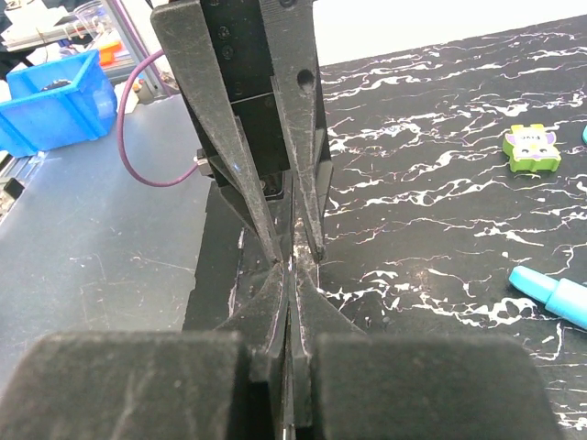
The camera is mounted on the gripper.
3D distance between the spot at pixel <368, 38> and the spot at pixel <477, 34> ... 199 mm
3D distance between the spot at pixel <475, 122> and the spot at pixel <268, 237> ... 467 mm
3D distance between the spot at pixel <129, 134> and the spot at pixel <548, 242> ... 697 mm
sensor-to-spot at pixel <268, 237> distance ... 157 mm
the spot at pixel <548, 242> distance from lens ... 367 mm
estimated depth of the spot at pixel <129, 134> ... 697 mm
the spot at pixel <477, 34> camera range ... 660 mm
